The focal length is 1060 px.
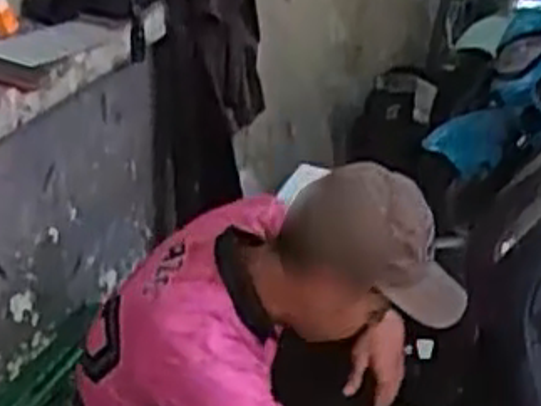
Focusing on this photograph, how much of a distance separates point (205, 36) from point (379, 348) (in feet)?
3.863

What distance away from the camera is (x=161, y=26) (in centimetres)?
235.6

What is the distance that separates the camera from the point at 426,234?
1.343 m

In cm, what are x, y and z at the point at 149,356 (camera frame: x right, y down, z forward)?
(-16.2, 20.8, 144.5)

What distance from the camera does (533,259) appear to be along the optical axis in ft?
5.009

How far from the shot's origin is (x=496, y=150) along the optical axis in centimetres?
268.1

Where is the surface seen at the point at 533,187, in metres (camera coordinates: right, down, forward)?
(0.411, -0.025, 1.638)

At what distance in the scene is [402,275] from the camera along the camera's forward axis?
52.64 inches

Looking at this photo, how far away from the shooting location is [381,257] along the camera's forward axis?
52.11 inches

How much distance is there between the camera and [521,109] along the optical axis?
250.6 centimetres

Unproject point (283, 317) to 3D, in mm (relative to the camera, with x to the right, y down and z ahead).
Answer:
(20, 165, 1520)

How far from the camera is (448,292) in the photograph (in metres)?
1.394

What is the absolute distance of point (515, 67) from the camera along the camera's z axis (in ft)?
8.684
